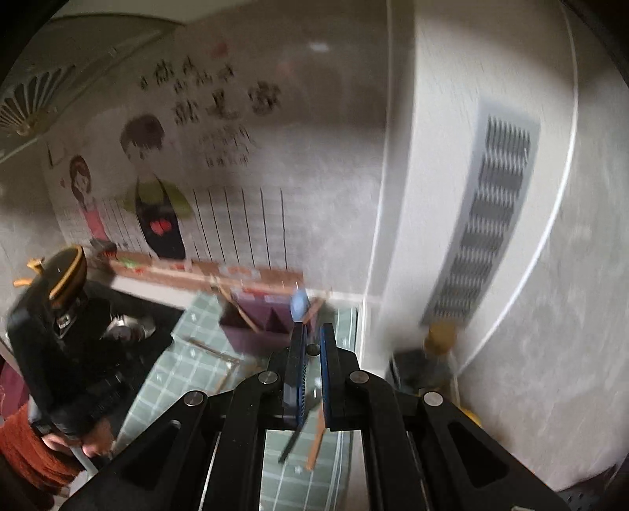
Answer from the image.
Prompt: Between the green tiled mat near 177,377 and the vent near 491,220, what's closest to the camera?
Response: vent

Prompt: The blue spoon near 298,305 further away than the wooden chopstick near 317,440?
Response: yes

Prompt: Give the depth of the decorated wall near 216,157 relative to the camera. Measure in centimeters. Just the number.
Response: 41.1

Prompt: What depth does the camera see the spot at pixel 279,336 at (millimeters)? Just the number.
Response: 430

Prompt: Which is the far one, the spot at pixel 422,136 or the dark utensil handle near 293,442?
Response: dark utensil handle near 293,442

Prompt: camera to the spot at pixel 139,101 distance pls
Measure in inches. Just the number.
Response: 13.1

